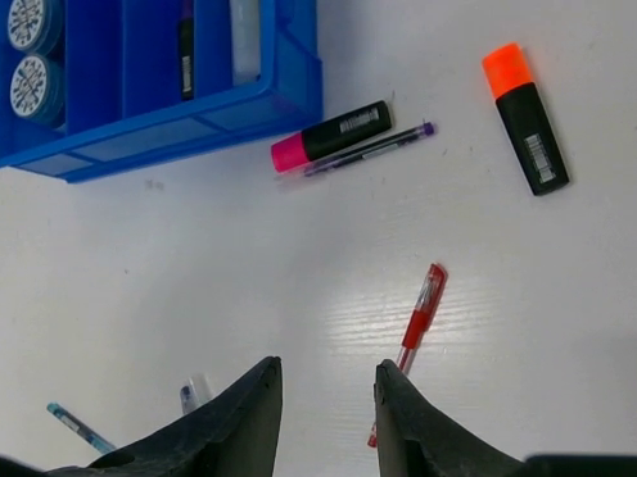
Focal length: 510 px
**Question:** Does the width of the orange highlighter at x=524, y=116 exceed 1 cm? (yes/no)
**Answer:** Yes

**Question:** Say the depth of the red pen.
**Answer:** 37.5 cm

**Question:** How long would the orange highlighter at x=524, y=116 be if I held it up to a ruler?
**Answer:** 10.5 cm

**Question:** Could you work out the distance between the pink highlighter at x=333, y=133 and the red pen at x=419, y=308?
**Answer:** 15.6 cm

**Question:** Which object, the pink highlighter at x=333, y=133 or the orange highlighter at x=524, y=116, has more distance to the camera?
**Answer:** The pink highlighter

